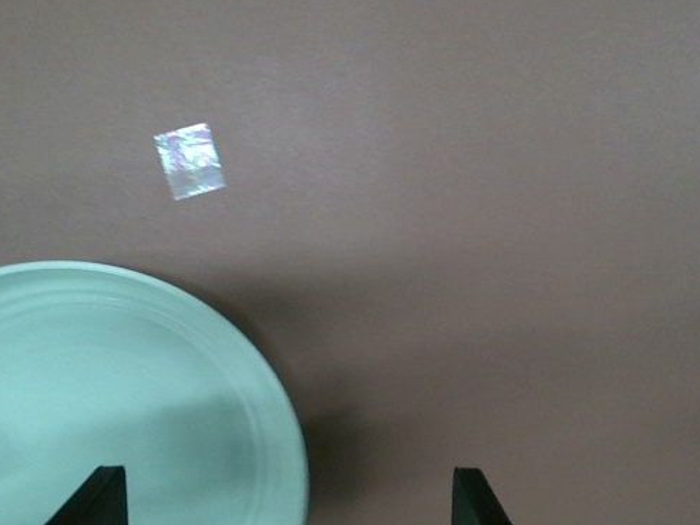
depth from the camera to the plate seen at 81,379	0.239 m
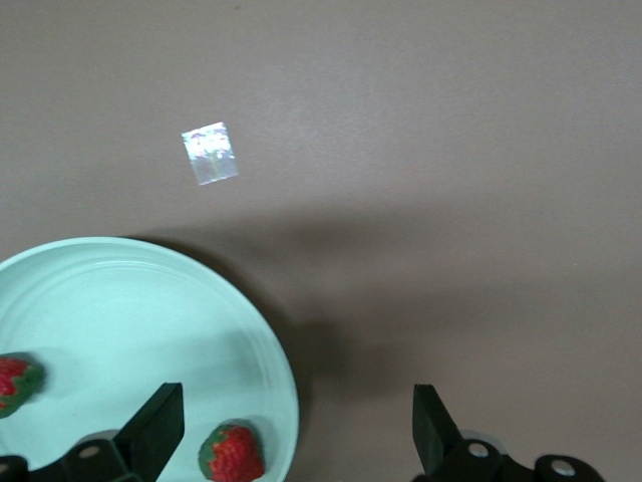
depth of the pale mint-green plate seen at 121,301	0.223 m
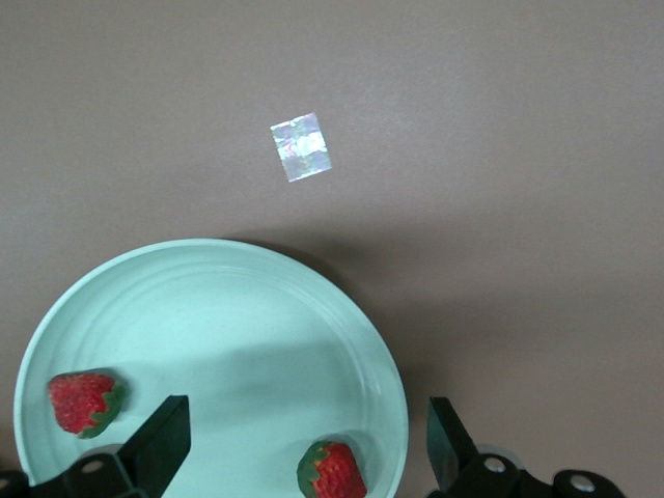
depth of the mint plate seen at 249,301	0.215 m
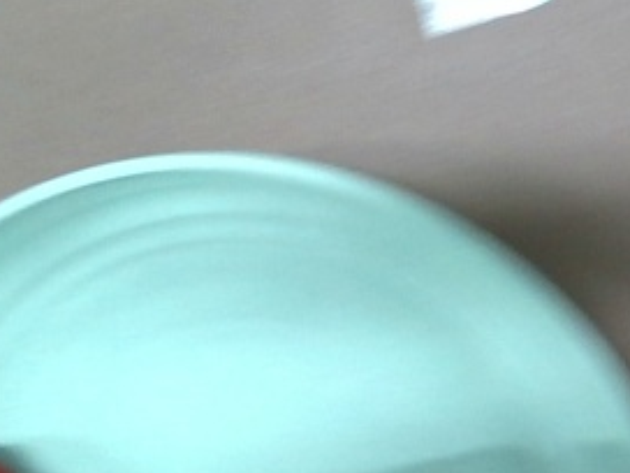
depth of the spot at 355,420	0.209 m
